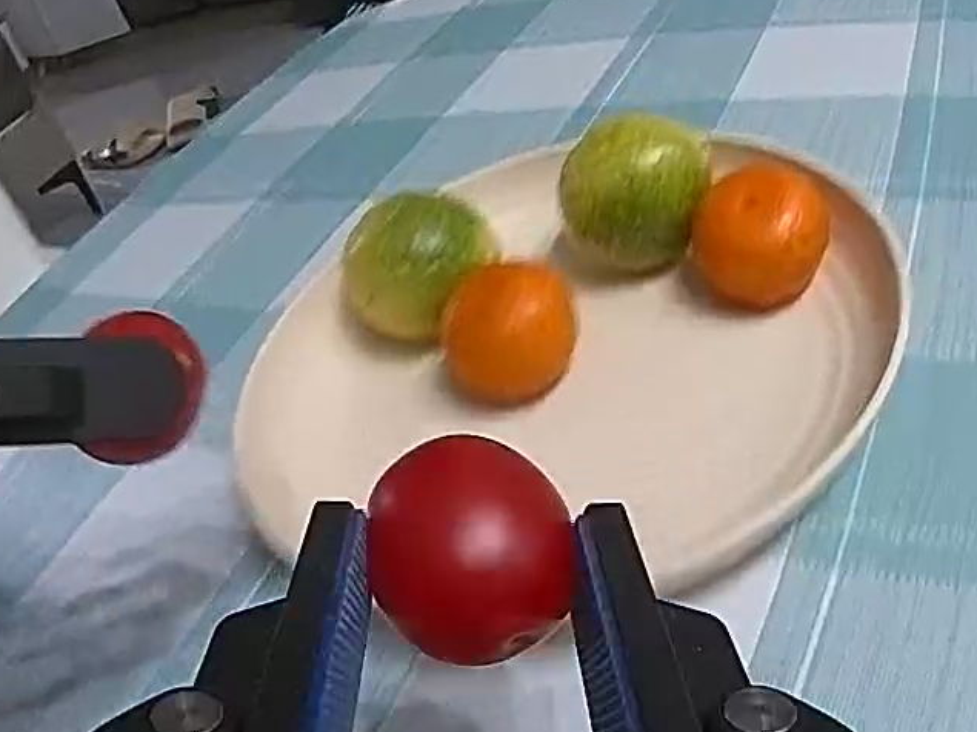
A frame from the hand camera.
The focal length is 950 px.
Looking from the small orange located at 759,245 in the image, is the plate located at 699,419 up or down?
Options: up | down
down
Is the width of the small orange located at 759,245 small enough for fingers that open to 8 centimeters?
Options: No | Yes
Yes
To get the small orange located at 759,245 to the horizontal middle of the wrist-camera image, which way does it need to be moved sideways?
Options: left | right
left
